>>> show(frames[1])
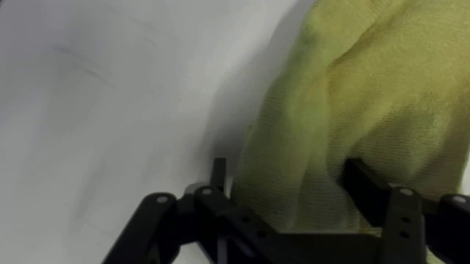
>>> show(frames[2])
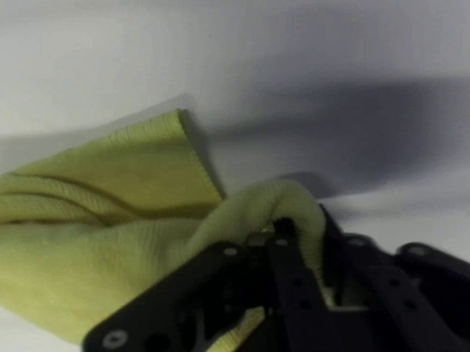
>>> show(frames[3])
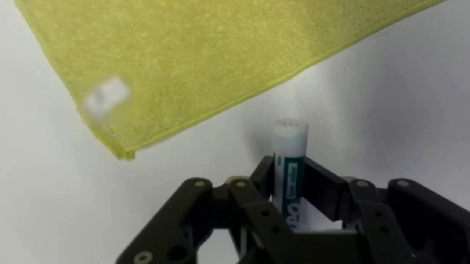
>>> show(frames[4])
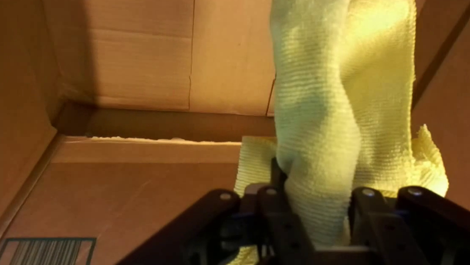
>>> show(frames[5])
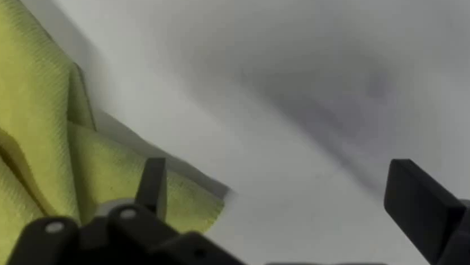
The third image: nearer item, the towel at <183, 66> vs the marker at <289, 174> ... The marker
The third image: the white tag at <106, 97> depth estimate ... 20cm
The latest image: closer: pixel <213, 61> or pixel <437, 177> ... Pixel <213, 61>
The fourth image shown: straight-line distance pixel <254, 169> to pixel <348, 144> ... 5cm
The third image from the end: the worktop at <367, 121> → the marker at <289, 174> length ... 10cm
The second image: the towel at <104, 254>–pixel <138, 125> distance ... 6cm
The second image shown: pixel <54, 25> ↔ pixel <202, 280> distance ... 13cm
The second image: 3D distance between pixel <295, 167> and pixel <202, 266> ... 8cm
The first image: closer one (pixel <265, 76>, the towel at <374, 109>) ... The towel at <374, 109>
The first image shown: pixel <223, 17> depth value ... 16cm
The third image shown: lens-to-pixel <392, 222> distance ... 9cm
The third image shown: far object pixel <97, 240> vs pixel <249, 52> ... Pixel <97, 240>
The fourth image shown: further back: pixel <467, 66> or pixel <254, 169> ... Pixel <467, 66>
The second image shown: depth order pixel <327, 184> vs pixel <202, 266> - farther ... Pixel <327, 184>
